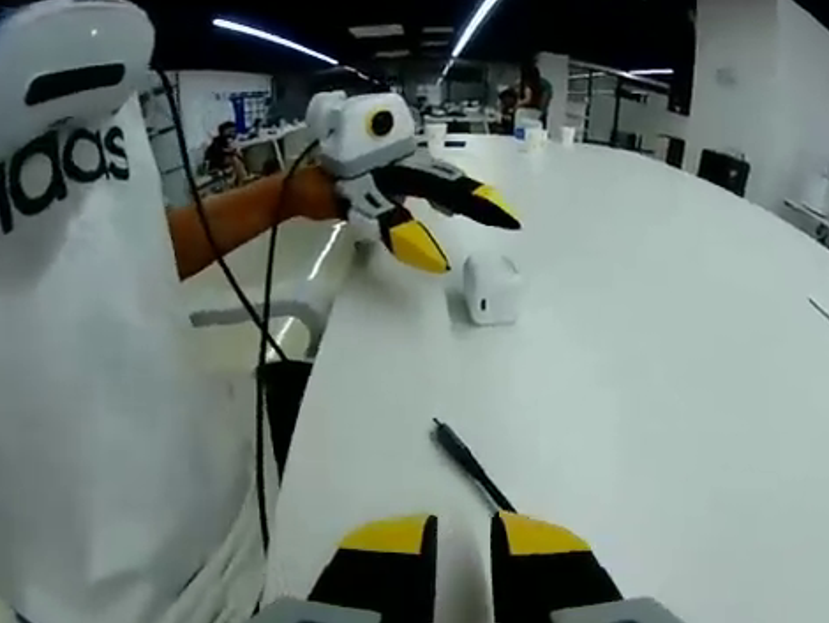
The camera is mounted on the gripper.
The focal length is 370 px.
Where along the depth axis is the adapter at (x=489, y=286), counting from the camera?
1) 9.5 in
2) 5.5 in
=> 1
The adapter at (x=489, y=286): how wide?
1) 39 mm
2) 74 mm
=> 1
